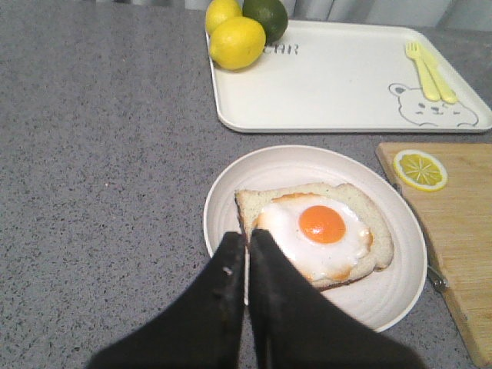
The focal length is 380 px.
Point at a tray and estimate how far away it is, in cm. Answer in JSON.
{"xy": [338, 76], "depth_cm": 54.6}
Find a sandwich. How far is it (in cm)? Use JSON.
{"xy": [320, 230], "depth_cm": 33.0}
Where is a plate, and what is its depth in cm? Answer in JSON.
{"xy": [384, 296], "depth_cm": 32.2}
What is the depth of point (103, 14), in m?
0.58
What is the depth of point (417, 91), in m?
0.55
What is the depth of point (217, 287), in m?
0.08
